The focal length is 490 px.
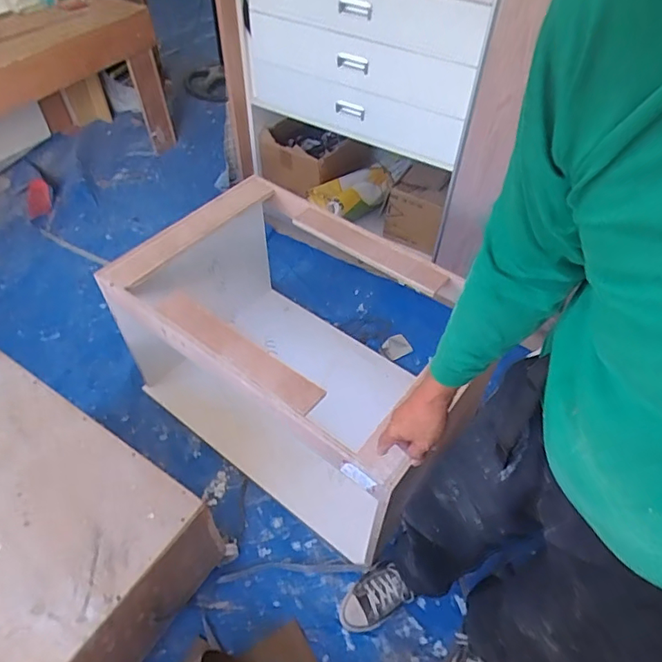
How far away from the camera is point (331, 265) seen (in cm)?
195.3

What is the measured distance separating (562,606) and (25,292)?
186.2 centimetres

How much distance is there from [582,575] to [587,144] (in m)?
0.535

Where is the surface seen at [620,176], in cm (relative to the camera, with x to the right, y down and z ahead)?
(14.0, -7.4, 23.8)

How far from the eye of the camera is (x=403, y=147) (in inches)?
68.04

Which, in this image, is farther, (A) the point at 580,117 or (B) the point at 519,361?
(B) the point at 519,361

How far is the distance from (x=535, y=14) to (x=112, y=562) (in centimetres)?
143.2

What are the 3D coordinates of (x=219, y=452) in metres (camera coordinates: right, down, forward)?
(-0.330, 0.359, 1.459)

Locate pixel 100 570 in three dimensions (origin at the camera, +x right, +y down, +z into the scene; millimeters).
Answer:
(-407, 423, 871)

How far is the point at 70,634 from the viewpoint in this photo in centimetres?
80.0

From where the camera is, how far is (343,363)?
1.648 meters

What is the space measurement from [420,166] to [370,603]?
1391 millimetres

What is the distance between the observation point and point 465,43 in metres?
1.422

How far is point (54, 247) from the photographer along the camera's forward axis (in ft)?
6.419

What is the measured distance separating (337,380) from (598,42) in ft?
4.707

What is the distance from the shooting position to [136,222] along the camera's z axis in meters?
2.090

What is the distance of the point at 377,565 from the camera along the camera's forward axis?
122.7cm

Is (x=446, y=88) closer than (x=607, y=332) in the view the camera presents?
No

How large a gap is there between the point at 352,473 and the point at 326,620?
0.484 metres

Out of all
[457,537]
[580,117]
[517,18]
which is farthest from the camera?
[517,18]

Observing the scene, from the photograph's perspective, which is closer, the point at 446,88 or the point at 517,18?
the point at 517,18

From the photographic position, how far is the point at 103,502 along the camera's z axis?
94.5cm

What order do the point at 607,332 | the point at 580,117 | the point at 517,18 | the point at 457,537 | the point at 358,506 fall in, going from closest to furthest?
the point at 580,117
the point at 607,332
the point at 457,537
the point at 517,18
the point at 358,506
